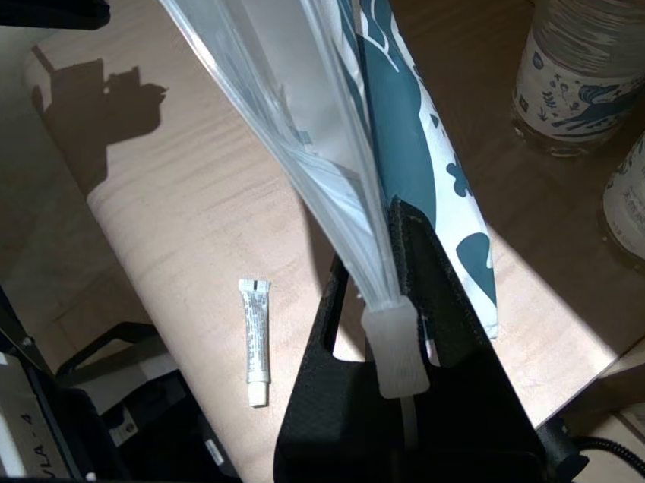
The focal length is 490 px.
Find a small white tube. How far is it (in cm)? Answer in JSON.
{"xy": [254, 339], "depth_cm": 28.8}
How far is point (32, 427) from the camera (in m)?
0.38
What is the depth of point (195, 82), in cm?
38.0
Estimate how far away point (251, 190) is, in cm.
33.5
